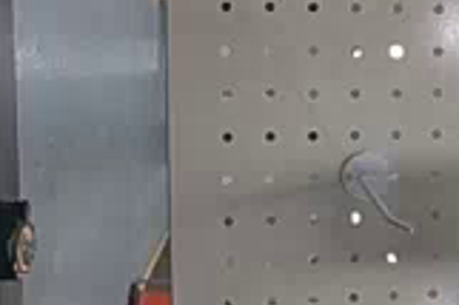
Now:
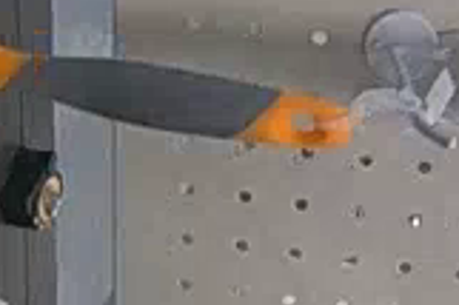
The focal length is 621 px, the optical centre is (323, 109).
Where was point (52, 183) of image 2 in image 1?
[27, 232]
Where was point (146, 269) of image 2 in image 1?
[196, 128]
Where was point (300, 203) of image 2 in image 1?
[312, 52]
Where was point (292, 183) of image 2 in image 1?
[304, 35]
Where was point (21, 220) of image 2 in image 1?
[0, 271]
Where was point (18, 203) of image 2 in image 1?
out of view
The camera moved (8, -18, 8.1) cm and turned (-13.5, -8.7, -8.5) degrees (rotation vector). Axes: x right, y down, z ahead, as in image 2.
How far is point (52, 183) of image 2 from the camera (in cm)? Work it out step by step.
Match in image 1: (27, 232)
Lens distortion: small
Corrected for the turn = (27, 232) rotated by (13.5, 8.7, 8.5) degrees = (135, 46)
Shift in y = 46 - 183 = -137 px
Pixels from centre = 46 - 109 = -63 px
Depth = (focal length * move down - pixels from centre * move ahead) / shift = (621 * (-18) - (-63) * 8.1) / (-137) = (-11178 - (-510.3)) / (-137) = -10667.7 / (-137) = 77.9 cm
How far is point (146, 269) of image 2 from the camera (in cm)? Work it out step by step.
Match in image 1: (196, 128)
Lens distortion: small
Corrected for the turn = (196, 128) rotated by (13.5, 8.7, 8.5) degrees = (300, -31)
Shift in y = -31 - 269 = -300 px
Pixels from centre = -31 - 109 = -140 px
Depth = (focal length * move down - pixels from centre * move ahead) / shift = (621 * (-18) - (-140) * 8.1) / (-300) = (-11178 - (-1134)) / (-300) = -10044 / (-300) = 33.5 cm
